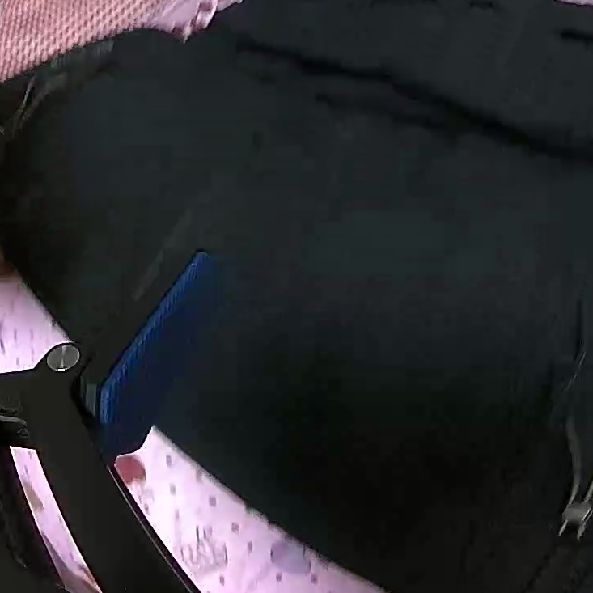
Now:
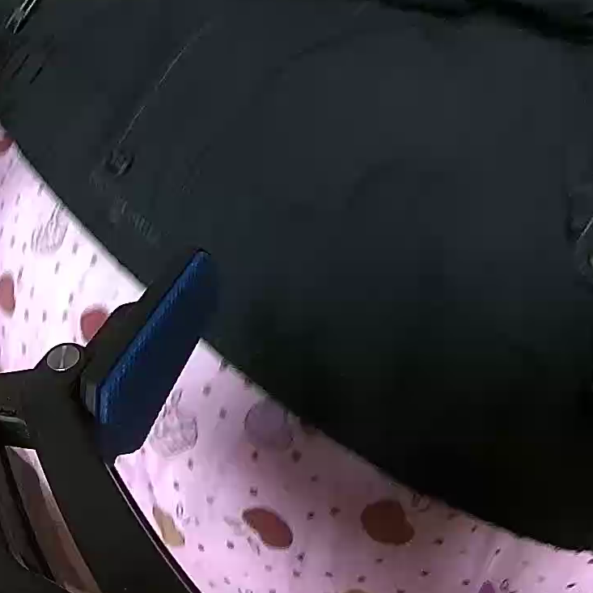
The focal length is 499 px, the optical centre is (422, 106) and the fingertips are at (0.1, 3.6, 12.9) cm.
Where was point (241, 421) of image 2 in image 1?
[267, 554]
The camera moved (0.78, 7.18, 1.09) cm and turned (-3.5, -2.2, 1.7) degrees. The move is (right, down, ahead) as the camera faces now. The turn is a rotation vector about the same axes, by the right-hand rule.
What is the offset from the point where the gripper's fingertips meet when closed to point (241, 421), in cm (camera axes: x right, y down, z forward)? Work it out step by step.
In image 1: (267, 554)
Lens distortion: too large to triangulate
Estimated depth ≈ 13.7 cm
Right of the camera ≈ -6.2 cm
Down from the camera ≈ 10.7 cm
From the fingertips = (right, down, depth) - fingertips = (-6.2, 10.7, 13.7) - (0.1, 3.6, 12.9) = (-6.3, 7.1, 0.8) cm
Between the fingers? no
